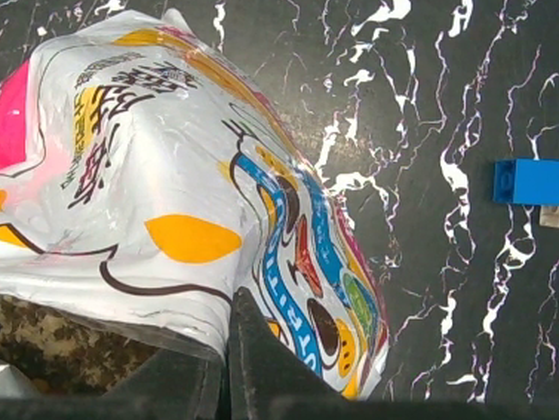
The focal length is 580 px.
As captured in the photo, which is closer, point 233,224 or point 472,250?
point 233,224

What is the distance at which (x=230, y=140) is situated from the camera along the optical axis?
172 mm

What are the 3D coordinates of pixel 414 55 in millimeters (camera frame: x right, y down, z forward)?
(100, -115, 447)

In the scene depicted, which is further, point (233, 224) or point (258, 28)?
point (258, 28)

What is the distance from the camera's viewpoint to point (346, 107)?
443mm

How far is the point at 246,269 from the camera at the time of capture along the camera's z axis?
0.144 m

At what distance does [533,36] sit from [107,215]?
1.365 feet

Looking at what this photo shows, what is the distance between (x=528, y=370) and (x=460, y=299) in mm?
81

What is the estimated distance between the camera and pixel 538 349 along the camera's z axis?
47.0cm

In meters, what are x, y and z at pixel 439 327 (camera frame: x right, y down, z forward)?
(0.124, 0.091, 0.460)

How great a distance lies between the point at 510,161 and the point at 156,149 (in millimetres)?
352

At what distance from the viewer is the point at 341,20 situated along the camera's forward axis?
17.28 inches

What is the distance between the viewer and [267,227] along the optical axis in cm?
16.2

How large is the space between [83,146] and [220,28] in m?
0.292

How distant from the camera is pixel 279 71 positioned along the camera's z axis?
1.430ft

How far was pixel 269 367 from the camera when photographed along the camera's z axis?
0.300ft

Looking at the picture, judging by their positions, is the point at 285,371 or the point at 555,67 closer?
the point at 285,371
